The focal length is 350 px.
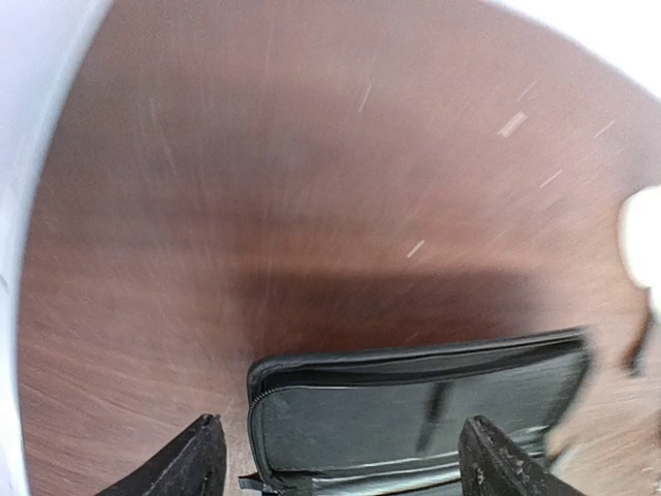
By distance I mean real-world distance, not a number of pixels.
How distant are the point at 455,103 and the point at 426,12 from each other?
10.3cm

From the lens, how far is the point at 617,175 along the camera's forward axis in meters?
0.281

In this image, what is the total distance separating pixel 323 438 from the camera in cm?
17.5

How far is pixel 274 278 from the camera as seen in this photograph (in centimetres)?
21.0

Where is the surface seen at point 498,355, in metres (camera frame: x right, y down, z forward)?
(0.087, 0.053, 0.171)

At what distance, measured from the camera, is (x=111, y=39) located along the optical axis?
0.205 metres

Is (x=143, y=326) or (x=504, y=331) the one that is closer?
(x=143, y=326)

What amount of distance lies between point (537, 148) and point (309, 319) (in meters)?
0.239

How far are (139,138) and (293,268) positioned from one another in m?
0.141

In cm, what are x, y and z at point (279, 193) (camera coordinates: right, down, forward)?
(-3.8, -4.1, 21.6)

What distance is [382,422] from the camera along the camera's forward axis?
0.175 m

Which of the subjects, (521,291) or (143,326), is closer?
(143,326)

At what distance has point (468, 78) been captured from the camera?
255 millimetres

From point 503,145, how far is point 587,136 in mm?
124

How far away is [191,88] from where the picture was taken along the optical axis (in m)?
0.213

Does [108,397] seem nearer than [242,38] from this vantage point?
Yes

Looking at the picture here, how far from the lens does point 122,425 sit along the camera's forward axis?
0.180m
